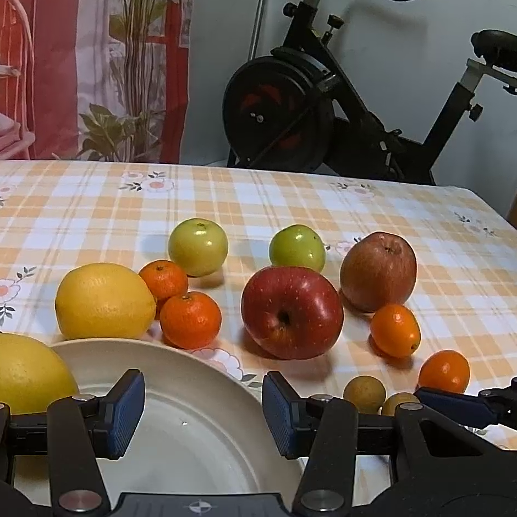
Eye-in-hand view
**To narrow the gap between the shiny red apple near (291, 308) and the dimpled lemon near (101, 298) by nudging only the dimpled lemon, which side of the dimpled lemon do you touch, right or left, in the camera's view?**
left

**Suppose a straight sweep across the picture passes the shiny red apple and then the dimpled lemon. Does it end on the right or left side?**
left

